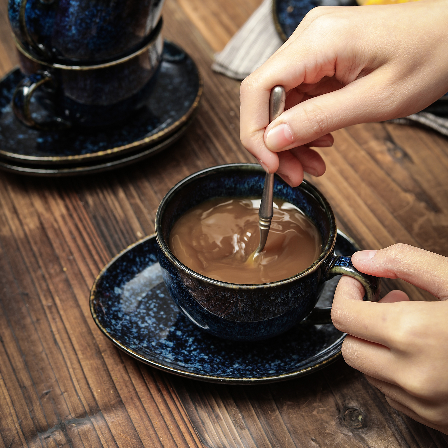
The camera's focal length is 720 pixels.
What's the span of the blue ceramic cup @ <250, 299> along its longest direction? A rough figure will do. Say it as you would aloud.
Twelve centimetres
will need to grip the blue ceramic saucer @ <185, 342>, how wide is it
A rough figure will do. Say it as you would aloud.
Fourteen centimetres
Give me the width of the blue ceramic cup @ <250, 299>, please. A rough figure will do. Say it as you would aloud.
Nine centimetres
